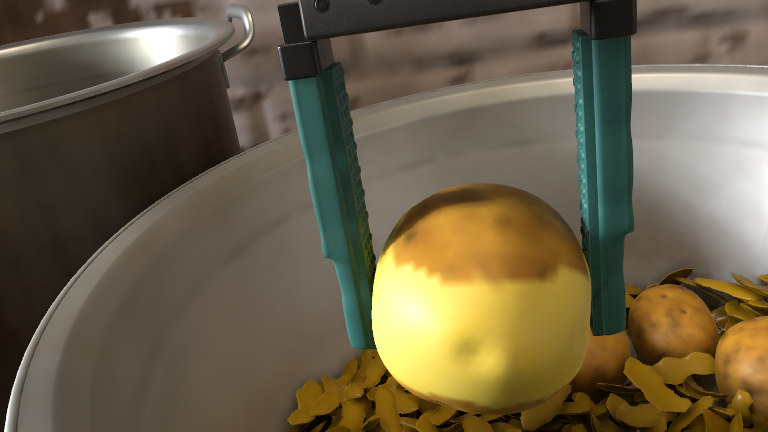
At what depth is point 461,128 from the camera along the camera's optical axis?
1.562 ft

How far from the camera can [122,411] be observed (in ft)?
0.862

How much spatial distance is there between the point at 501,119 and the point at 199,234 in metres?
0.230

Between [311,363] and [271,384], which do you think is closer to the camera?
[271,384]

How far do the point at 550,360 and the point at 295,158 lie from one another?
277 mm

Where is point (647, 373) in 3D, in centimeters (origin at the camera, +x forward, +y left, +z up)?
(37.8, -15.0, -9.0)

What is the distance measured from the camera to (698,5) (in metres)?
0.611

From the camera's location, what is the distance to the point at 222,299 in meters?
0.371

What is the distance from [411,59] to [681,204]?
31.6 cm

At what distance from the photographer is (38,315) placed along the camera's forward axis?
398mm

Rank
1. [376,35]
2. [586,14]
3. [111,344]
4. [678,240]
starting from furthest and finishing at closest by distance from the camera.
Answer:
1. [376,35]
2. [678,240]
3. [111,344]
4. [586,14]

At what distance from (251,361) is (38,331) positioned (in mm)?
139

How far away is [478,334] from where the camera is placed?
18.2 cm

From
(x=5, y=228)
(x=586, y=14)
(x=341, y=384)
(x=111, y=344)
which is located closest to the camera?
(x=586, y=14)

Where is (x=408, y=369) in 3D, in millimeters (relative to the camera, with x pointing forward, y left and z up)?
(198, -7, -46)

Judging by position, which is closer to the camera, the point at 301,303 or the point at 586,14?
the point at 586,14

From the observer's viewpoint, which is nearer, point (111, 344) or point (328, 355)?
point (111, 344)

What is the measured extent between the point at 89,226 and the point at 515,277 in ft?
0.974

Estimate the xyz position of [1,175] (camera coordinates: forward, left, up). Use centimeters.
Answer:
(36.2, 20.9, 2.2)

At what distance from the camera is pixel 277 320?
15.99 inches

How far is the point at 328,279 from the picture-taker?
1.449ft

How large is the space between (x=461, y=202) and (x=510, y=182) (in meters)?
0.272

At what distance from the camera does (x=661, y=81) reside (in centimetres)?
44.3
